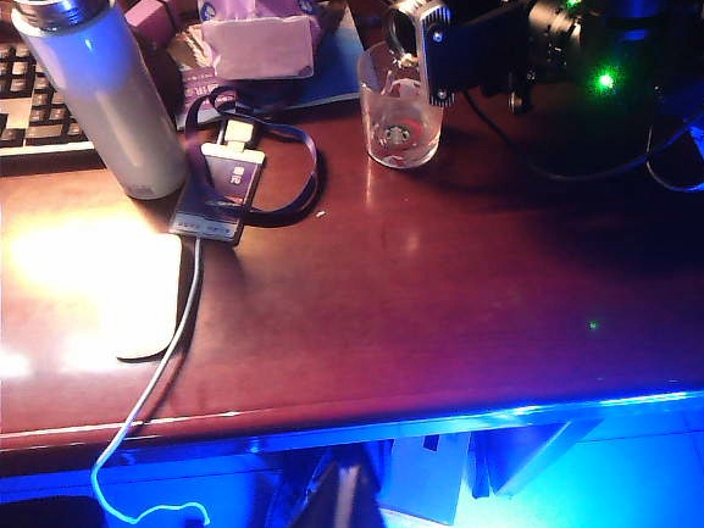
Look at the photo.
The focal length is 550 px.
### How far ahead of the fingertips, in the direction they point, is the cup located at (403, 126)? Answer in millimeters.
Roughly 414mm.

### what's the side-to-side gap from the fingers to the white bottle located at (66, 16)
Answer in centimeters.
Around 21cm to the left.

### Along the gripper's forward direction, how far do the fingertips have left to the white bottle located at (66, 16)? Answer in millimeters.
About 318mm along the axis.

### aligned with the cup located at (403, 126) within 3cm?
no

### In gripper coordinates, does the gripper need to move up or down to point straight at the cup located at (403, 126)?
Move the gripper down.

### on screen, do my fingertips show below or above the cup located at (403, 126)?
The fingertips appear below the cup located at (403, 126) in the photo.

